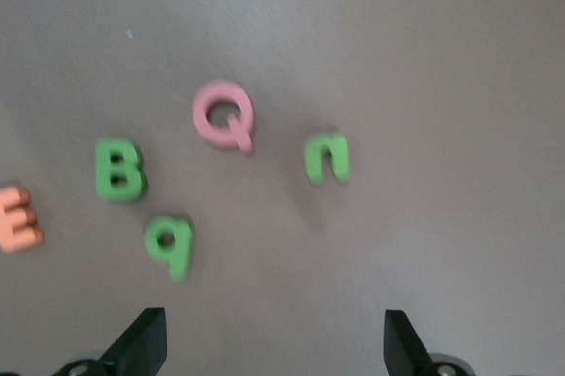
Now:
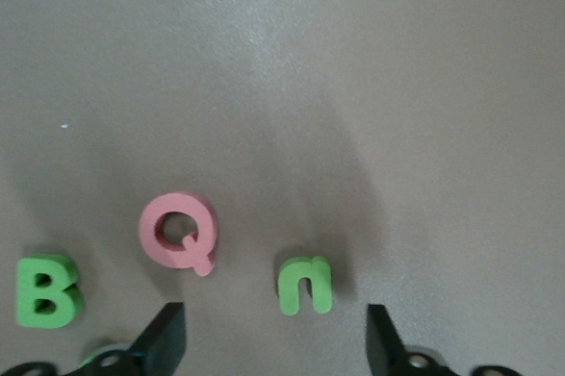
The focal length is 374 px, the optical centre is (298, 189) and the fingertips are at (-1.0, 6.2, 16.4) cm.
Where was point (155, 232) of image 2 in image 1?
[206, 113]
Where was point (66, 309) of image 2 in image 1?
[135, 182]
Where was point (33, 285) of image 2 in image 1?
[108, 161]
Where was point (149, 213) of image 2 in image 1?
[201, 98]
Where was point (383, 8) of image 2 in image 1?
out of view
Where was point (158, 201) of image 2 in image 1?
[208, 88]
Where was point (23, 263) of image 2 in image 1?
[101, 143]
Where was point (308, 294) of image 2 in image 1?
[329, 166]
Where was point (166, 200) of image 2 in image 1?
[214, 87]
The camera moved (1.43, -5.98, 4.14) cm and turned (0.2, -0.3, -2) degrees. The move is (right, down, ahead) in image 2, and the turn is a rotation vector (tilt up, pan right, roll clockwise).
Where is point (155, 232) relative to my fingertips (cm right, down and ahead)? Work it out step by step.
Match in image 1: (206, 113)
Lens distortion: small
Corrected for the turn = (206, 113) rotated by (-0.2, 0.3, 2) degrees = (211, 111)
Parallax in y = 111 − 232 = -121 px
Pixels from centre = 111 − 189 = -78 px
Depth = (focal length × move down − pixels from centre × move ahead) ÷ parallax = (374 × (-5.98) − (-78) × 4.14) ÷ (-121) = (-2236.52 − (-322.92)) ÷ (-121) = -1913.6 ÷ (-121) = 15.8 cm
Right of the camera = (x − centre x) × depth ÷ focal length = (155 − 298) × 15.8 ÷ 374 = -6.0 cm
Down from the camera = (y − centre y) × depth ÷ focal length = (232 − 189) × 15.8 ÷ 374 = 1.8 cm
From the fingertips = (right, down, depth) − fingertips = (-6.0, 1.8, 15.8) − (-1.0, 6.2, 16.4) = (-5.0, -4.4, -0.6) cm
Between the fingers? no
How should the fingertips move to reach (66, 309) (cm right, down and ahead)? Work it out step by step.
Match in image 1: (135, 182)
Lens distortion: small
Corrected for the turn = (135, 182) rotated by (-0.2, 0.3, 2) degrees = (138, 178)
Parallax in y = 178 − 309 = -131 px
Pixels from centre = 178 − 189 = -11 px
Depth = (focal length × move down − pixels from centre × move ahead) ÷ parallax = (374 × (-5.98) − (-11) × 4.14) ÷ (-131) = (-2236.52 − (-45.54)) ÷ (-131) = -2190.98 ÷ (-131) = 16.7 cm
Right of the camera = (x − centre x) × depth ÷ focal length = (66 − 298) × 16.7 ÷ 374 = -10.4 cm
Down from the camera = (y − centre y) × depth ÷ focal length = (309 − 189) × 16.7 ÷ 374 = 5.4 cm
From the fingertips = (right, down, depth) − fingertips = (-10.4, 5.4, 16.7) − (-1.0, 6.2, 16.4) = (-9.4, -0.8, 0.3) cm
Between the fingers? no
